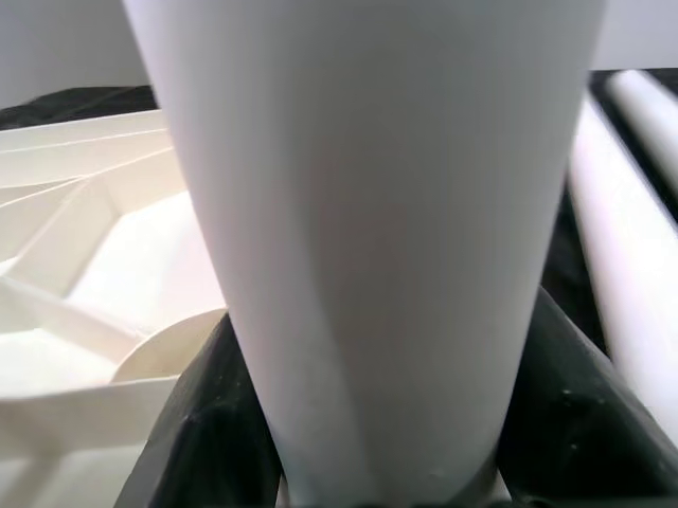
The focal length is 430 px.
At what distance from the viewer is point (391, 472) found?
5.8cm

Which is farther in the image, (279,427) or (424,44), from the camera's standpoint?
(279,427)

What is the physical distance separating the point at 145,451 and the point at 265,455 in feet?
0.055

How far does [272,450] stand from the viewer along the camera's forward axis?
2.53 inches

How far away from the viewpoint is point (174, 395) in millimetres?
68

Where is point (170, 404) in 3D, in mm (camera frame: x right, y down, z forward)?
(-26, 24, 66)

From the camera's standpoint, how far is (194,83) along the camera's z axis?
0.140 ft

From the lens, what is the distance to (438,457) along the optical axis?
57mm

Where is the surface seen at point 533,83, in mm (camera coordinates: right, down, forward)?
(20, -17, 43)

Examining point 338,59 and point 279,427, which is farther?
point 279,427

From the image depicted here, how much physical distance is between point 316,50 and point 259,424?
0.163 feet

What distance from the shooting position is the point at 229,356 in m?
0.065

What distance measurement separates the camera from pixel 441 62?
0.039m

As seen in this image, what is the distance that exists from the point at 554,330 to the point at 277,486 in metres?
0.048

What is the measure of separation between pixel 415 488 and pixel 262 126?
0.170 ft

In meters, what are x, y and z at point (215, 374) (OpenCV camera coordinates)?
(-0.018, 0.018, 0.063)

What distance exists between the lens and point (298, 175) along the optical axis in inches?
1.70

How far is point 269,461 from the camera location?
0.210 feet

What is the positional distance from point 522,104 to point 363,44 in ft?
0.060

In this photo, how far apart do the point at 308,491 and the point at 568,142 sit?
60 mm
